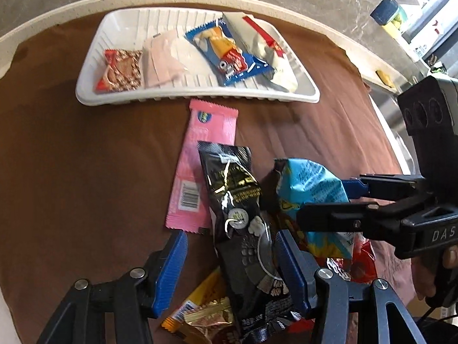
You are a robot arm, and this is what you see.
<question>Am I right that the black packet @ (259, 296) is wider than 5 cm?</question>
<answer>Nope.</answer>
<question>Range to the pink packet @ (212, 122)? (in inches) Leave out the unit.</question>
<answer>7.1</answer>
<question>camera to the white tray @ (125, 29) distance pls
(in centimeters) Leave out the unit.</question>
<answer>20.1</answer>
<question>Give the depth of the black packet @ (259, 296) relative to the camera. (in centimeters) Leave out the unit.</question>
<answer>11.0</answer>
